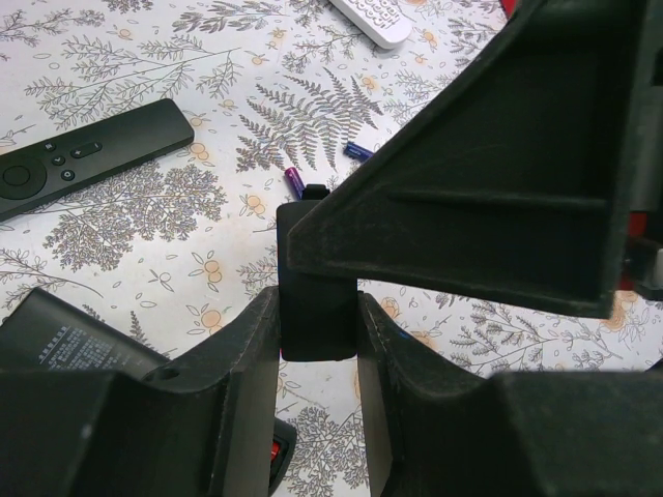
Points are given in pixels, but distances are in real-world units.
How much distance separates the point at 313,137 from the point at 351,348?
11.20 inches

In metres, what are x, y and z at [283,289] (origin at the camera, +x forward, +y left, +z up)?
(0.136, 0.013, -0.012)

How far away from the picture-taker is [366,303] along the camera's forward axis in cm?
12.9

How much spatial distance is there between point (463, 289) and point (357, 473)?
0.051 meters

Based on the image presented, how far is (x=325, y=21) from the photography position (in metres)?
0.401

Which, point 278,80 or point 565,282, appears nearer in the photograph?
point 565,282

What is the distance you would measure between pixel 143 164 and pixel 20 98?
0.093 meters

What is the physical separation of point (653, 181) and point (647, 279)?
0.077 ft

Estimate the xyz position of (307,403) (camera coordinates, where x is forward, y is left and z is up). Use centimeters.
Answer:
(27.3, 1.1, -10.2)

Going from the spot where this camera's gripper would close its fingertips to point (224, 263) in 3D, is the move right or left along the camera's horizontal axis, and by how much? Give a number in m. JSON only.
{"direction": "left", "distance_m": 0.069}

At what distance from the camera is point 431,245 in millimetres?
105

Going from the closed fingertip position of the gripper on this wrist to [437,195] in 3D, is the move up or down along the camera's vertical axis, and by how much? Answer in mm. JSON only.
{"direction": "up", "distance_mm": 32}

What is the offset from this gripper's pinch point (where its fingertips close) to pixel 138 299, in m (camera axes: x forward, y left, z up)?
(0.112, 0.118, -0.013)

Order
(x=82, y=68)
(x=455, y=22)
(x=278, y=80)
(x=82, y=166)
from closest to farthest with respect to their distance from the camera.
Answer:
(x=82, y=166) → (x=82, y=68) → (x=278, y=80) → (x=455, y=22)

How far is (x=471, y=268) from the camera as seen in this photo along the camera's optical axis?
0.103 meters

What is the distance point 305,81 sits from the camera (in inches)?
14.45

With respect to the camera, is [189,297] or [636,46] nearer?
[636,46]

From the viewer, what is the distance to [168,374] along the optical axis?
0.074 metres

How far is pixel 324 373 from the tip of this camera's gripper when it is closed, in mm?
149

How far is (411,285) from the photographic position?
0.109 metres

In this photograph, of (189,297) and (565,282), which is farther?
(189,297)

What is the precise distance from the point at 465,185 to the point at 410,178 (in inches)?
0.53

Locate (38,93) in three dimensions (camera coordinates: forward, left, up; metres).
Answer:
(0.286, 0.203, 0.113)

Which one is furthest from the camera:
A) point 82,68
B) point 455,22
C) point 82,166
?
point 455,22

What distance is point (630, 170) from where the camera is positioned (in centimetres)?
7.8

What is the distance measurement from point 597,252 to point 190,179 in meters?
0.272

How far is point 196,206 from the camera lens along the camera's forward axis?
295mm
